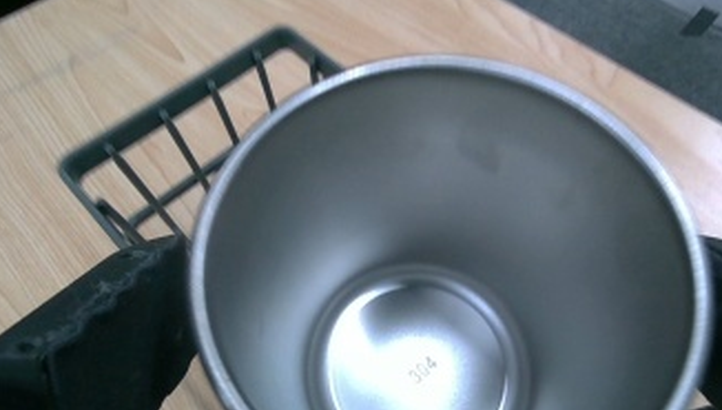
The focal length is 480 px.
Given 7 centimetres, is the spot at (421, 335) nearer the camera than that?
no

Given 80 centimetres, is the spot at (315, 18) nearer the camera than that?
yes

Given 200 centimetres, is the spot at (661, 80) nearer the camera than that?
yes

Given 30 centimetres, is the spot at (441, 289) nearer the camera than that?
yes

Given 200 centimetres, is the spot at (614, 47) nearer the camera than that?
yes

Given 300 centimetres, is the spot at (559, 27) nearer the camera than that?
yes

